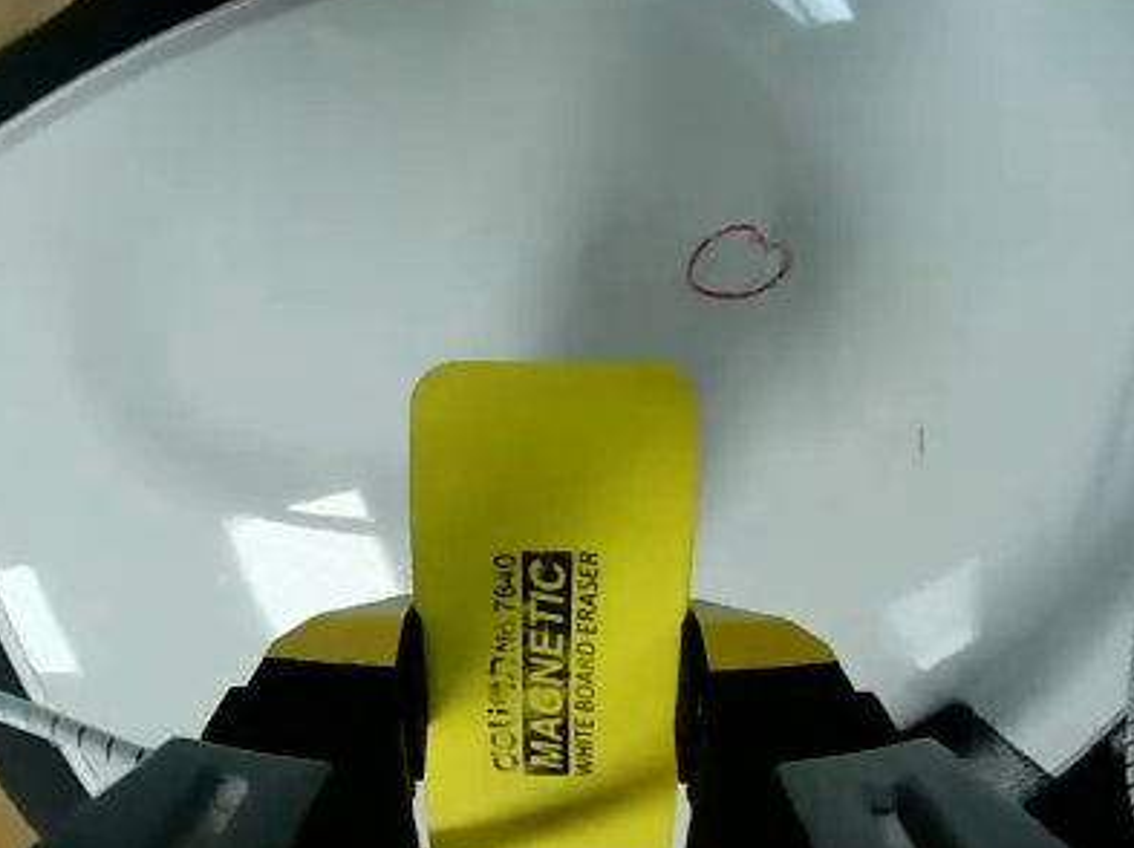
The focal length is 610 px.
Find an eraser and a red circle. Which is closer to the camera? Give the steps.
Eraser: at (552, 607), depth ≈ 8.8 cm
Red circle: at (737, 258), depth ≈ 21.0 cm
Depths: 8.8 < 21.0
Answer: eraser
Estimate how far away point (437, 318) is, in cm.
20.2
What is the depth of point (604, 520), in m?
0.09
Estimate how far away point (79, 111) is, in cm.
18.7
